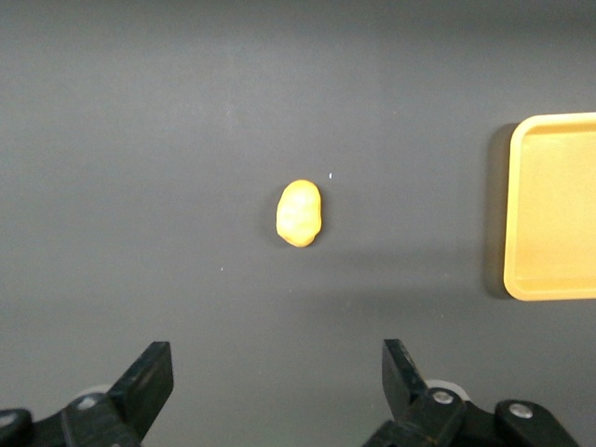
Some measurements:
<question>Robot, how far are your fingertips from the potato at (300, 213)? Roughly is fine.</question>
<answer>13 inches</answer>
